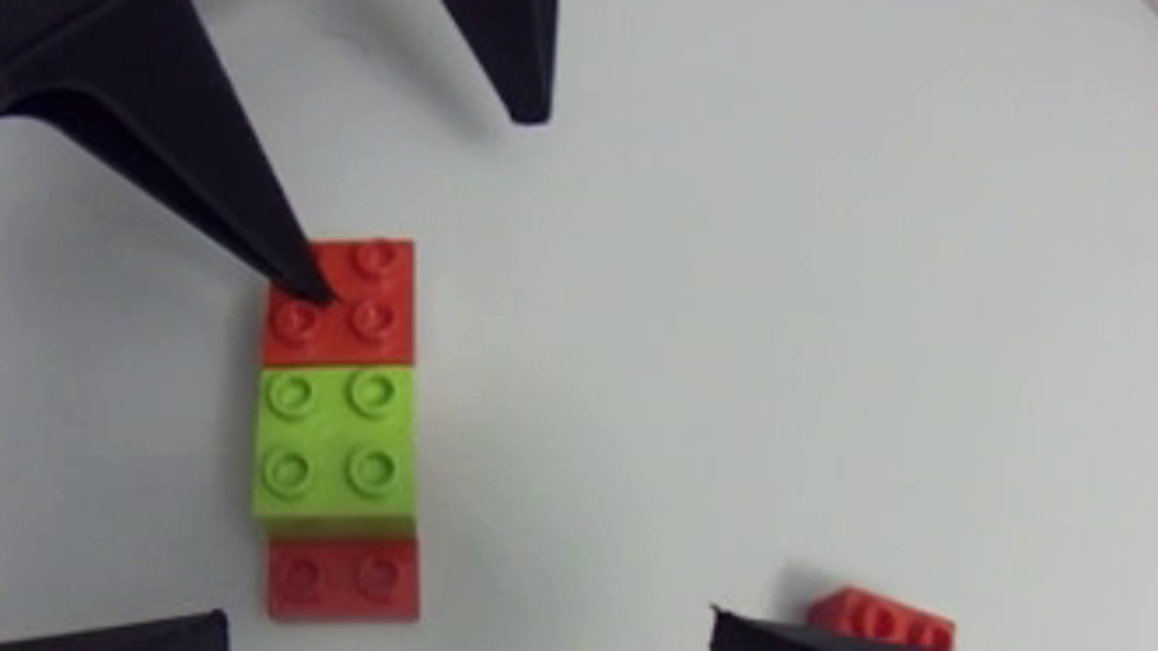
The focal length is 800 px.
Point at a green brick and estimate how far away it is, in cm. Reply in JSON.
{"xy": [337, 414], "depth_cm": 15.2}
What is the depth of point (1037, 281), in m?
0.22
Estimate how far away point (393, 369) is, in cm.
15.6
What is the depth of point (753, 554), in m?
0.18
